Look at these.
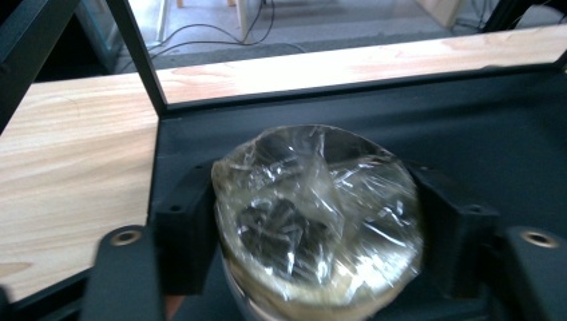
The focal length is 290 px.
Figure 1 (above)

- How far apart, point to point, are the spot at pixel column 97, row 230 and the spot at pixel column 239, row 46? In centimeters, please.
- Approx. 146 centimetres.
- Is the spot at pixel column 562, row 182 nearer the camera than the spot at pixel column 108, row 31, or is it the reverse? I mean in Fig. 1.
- The spot at pixel column 562, row 182.
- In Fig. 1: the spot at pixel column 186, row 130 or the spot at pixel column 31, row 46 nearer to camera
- The spot at pixel column 31, row 46.
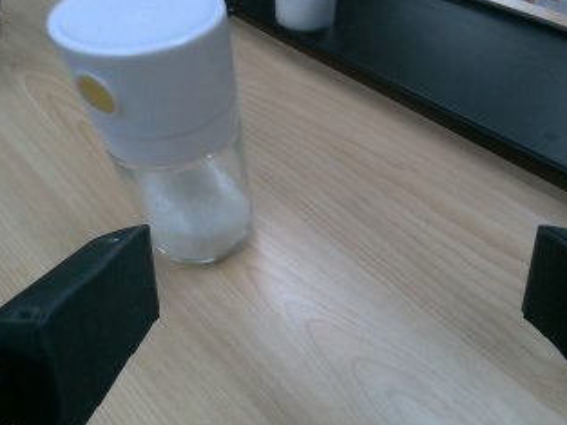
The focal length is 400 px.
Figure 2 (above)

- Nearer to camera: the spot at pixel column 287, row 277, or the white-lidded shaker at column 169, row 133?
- The white-lidded shaker at column 169, row 133.
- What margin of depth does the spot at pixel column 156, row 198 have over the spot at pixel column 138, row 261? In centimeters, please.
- Approx. 9 centimetres.
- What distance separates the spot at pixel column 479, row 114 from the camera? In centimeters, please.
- Approx. 29 centimetres.
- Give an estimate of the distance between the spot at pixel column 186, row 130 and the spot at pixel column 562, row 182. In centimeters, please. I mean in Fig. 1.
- Approx. 28 centimetres.
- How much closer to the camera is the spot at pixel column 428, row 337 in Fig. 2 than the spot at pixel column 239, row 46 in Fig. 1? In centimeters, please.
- 131 centimetres.
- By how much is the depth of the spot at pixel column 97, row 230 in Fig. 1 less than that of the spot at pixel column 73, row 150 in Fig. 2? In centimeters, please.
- 9 centimetres.
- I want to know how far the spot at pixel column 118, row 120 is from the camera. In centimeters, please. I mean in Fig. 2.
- Approx. 14 centimetres.
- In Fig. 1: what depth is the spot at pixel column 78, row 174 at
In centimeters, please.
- Approx. 22 centimetres.
